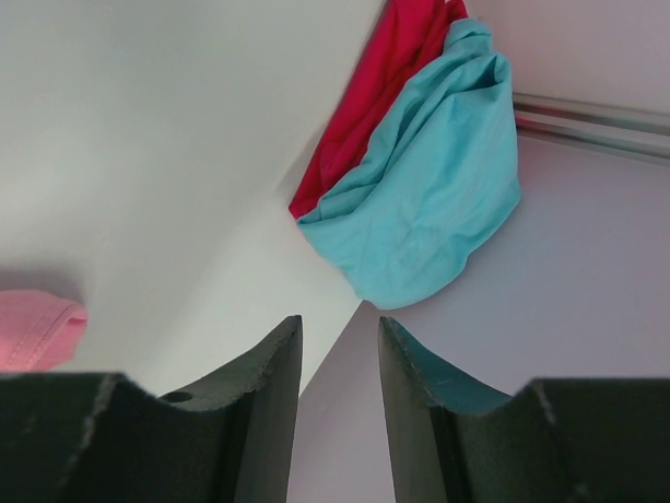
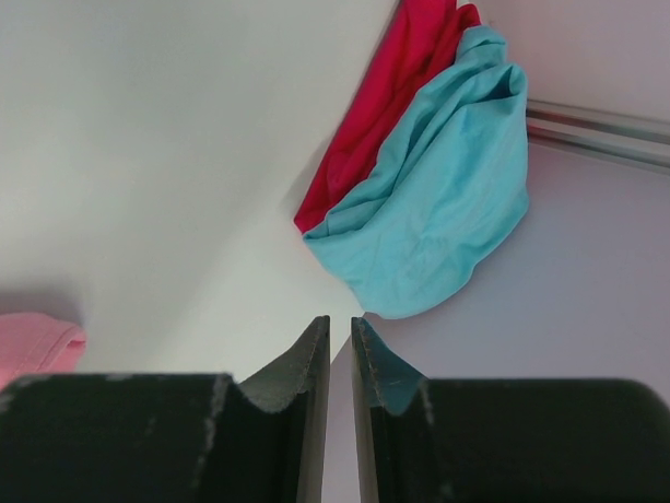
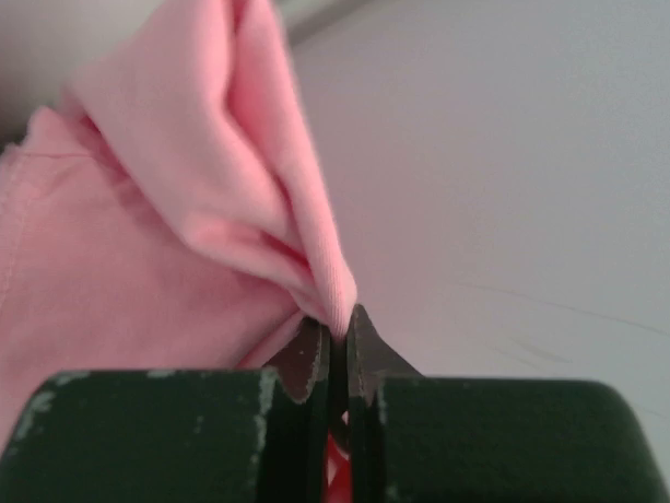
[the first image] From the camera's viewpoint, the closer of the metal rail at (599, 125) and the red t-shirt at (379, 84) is the red t-shirt.
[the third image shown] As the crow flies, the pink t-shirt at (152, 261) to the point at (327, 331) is 7.6cm.
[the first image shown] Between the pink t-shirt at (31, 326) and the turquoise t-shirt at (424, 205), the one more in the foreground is the pink t-shirt.
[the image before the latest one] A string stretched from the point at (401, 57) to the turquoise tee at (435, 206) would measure 10.7cm.
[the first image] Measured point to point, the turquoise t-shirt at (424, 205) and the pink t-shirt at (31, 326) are 26.5cm apart.
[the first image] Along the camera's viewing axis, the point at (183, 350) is 31.4cm out.
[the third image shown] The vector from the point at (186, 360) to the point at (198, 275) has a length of 3.1cm.
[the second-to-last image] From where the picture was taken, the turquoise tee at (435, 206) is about 31.0cm away.
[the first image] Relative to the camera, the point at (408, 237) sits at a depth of 34.0cm.
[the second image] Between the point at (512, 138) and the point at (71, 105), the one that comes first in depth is the point at (71, 105).
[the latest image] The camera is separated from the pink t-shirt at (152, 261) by 16.1cm.
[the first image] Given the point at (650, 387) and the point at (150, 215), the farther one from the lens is the point at (150, 215).
